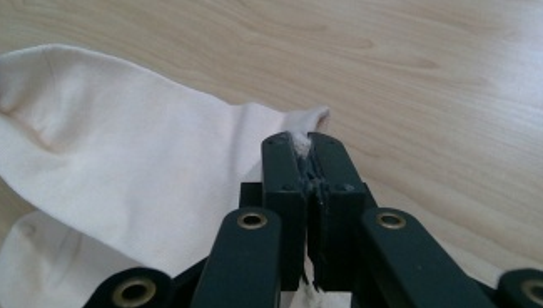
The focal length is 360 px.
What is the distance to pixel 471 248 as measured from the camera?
0.18 meters

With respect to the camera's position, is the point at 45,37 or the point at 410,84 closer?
the point at 410,84

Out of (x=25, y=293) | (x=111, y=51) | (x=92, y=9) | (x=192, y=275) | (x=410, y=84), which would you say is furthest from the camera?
(x=92, y=9)

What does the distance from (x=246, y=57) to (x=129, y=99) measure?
13.3 cm

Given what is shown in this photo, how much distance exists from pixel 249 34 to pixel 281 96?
0.08 metres

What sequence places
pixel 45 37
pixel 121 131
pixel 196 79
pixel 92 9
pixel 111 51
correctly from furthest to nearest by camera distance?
pixel 92 9
pixel 45 37
pixel 111 51
pixel 196 79
pixel 121 131

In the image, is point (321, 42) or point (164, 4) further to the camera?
point (164, 4)

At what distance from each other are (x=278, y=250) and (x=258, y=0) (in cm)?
30.7

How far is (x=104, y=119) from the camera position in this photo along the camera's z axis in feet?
0.55

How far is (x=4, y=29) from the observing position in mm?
341

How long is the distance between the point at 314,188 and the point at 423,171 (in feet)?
0.49

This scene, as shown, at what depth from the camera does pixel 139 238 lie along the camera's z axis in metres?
0.13

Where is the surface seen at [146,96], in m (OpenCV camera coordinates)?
(-0.060, -0.028, 0.172)

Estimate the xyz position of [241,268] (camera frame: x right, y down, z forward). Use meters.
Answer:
(-0.005, 0.019, 0.060)

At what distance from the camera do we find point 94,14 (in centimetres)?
34.2

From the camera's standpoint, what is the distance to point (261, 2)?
32.5cm

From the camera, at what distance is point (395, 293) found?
0.190 ft

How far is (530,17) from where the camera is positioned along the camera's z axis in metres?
0.28

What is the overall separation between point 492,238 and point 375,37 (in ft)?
0.56

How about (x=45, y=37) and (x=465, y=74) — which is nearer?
(x=465, y=74)

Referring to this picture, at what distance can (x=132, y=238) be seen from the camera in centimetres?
13.2

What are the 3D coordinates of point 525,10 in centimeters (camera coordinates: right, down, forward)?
(20.2, -11.4, 28.5)

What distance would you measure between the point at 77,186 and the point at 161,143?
1.54 inches
